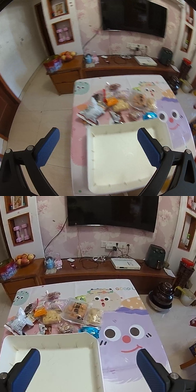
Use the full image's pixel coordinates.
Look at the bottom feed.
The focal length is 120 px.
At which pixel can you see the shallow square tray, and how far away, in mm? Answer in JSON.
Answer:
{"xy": [55, 379], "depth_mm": 296}

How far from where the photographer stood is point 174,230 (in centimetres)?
141.9

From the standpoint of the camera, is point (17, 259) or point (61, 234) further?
point (61, 234)

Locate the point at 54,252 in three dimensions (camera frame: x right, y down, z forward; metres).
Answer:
(-0.564, -0.578, 1.509)

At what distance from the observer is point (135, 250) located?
162.9 cm

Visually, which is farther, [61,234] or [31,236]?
[61,234]

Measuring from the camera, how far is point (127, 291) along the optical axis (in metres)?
0.638

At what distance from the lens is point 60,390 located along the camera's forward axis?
27.2cm

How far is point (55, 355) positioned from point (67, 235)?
1419 mm

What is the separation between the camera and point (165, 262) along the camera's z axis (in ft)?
5.286

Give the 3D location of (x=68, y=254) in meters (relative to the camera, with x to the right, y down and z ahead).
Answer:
(-0.385, -0.537, 1.574)

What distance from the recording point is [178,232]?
53.32 inches

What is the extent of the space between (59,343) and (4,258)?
317.9 cm

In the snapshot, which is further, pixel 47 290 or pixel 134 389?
pixel 47 290

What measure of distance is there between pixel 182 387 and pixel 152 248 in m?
1.665

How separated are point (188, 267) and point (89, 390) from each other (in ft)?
6.011

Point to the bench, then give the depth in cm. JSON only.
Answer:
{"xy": [152, 330], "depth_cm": 45.9}

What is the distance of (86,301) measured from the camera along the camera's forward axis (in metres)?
0.565

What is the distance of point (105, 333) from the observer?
44.4cm
